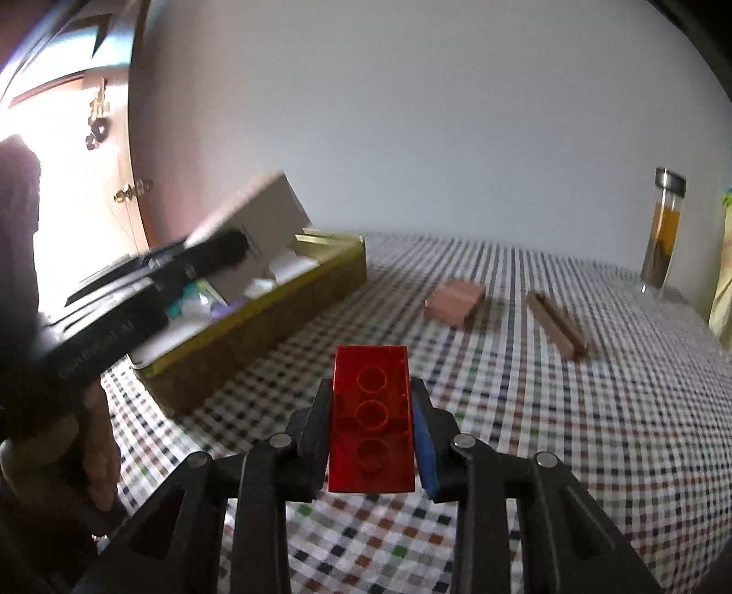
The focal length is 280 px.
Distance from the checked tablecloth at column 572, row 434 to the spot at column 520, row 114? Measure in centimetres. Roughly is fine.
48 cm
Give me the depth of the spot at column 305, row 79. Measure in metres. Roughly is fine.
0.43 m
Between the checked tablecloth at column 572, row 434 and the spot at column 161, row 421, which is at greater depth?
the spot at column 161, row 421
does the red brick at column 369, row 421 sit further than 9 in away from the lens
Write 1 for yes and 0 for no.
0
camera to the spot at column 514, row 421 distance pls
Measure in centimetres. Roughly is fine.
16 cm
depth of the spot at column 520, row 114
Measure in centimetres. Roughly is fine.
33 cm
